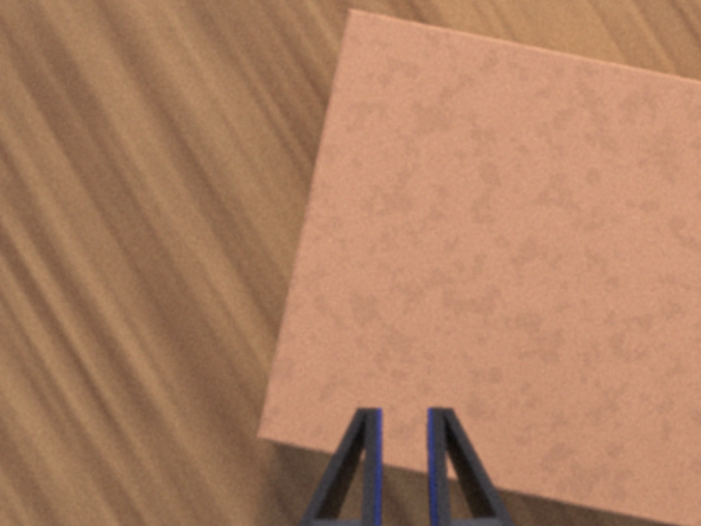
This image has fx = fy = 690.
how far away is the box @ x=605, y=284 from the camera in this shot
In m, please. About 0.13 m
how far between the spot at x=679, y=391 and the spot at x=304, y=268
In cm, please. About 8 cm
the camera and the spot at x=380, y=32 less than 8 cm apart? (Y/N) N
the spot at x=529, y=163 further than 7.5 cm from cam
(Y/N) Y
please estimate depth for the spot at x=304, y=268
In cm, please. About 14 cm
